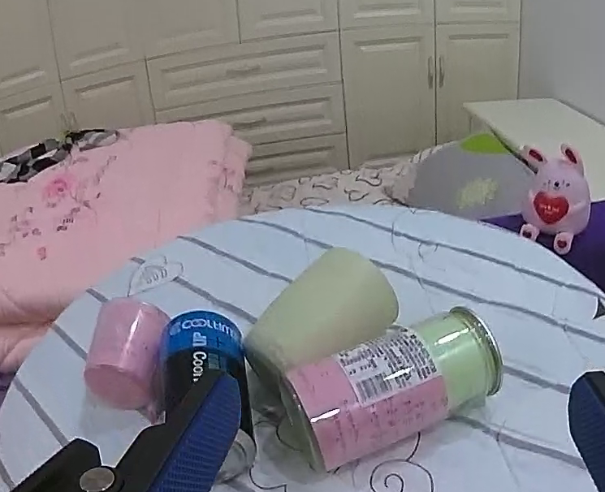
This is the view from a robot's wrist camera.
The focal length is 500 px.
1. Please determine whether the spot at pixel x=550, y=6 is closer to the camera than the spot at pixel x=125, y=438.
nope
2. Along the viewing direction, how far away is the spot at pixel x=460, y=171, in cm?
124
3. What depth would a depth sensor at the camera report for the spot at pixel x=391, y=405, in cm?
26
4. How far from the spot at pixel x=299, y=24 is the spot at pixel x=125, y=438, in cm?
173
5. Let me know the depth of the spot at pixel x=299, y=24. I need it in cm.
176
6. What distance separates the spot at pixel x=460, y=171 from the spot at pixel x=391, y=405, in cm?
107
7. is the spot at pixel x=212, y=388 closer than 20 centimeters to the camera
yep
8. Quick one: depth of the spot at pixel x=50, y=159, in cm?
131
